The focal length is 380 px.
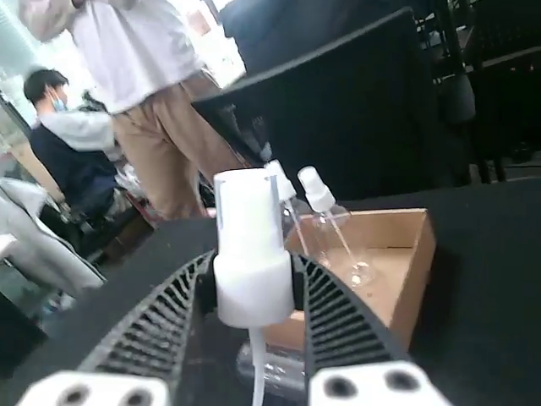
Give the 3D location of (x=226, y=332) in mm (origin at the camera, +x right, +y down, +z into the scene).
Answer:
(-57, 143, 421)

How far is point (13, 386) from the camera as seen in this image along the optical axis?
528 millimetres

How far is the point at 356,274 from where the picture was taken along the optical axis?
394mm

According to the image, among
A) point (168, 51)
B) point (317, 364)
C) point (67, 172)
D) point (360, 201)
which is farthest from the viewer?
point (67, 172)

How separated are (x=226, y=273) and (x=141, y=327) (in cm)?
3.2

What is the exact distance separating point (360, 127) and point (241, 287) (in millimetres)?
560

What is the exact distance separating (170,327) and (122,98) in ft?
3.323

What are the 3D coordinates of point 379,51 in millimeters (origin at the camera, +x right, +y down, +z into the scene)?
(146, -217, 547)

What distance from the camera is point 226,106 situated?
0.711 meters

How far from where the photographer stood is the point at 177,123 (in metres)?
1.014

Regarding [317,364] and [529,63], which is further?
[529,63]

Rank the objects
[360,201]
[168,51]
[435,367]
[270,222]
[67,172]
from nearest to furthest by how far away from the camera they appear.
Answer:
[270,222], [435,367], [360,201], [168,51], [67,172]

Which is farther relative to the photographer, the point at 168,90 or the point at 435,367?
the point at 168,90

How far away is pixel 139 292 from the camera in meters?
0.583

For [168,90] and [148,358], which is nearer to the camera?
[148,358]

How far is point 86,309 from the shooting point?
609 mm

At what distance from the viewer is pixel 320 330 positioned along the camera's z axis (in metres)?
0.095

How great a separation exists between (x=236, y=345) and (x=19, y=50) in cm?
315.4

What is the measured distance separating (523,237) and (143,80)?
0.893 meters

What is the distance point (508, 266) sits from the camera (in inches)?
12.73

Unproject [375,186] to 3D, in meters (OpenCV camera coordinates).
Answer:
(0.184, -0.031, 0.714)

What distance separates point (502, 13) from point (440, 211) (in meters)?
0.962

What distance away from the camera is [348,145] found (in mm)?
673
